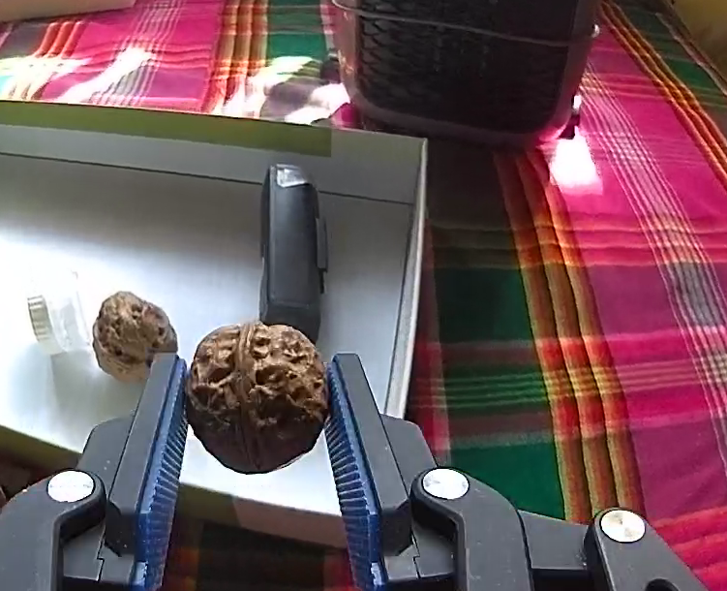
nearer the camera? the small heater at (468, 28) or the small white jar at (56, 324)
small white jar
Let me check the distance from the brown walnut at (257, 396) to the small white jar at (56, 324). In m, please. Roughly is fine. Digits only.
0.11
From this vantage point, how far off is the point at (238, 543) (m)? Roughly is fine. Digits only.
0.16
Now determine: the brown walnut at (257, 396) or the point at (541, 530), which is farther from the camera?
brown walnut at (257, 396)
The point at (440, 479) or the point at (595, 282): which one is nearer the camera?
point at (440, 479)
Hey, which is nearer the camera, the point at (285, 556) or the point at (81, 543)?
point at (81, 543)
